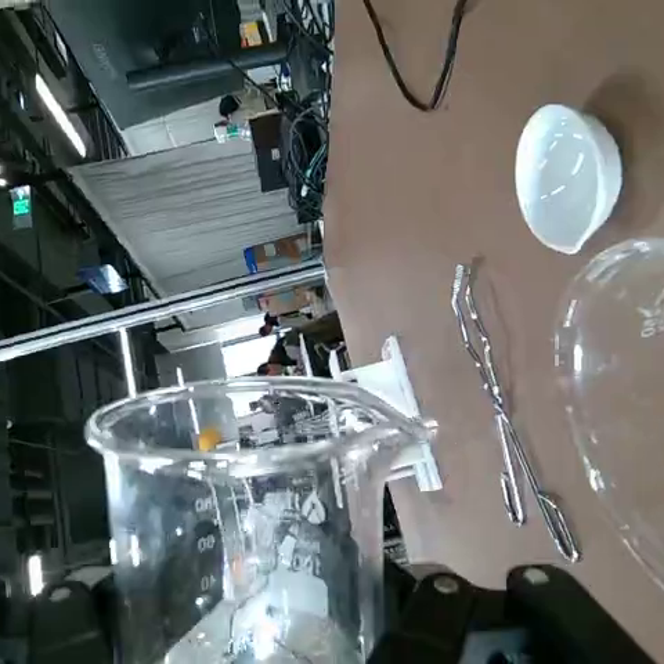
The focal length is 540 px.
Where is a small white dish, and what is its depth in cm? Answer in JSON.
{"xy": [567, 173], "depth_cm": 24.7}
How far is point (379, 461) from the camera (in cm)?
10.4
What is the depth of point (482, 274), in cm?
41.6
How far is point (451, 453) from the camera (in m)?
0.63
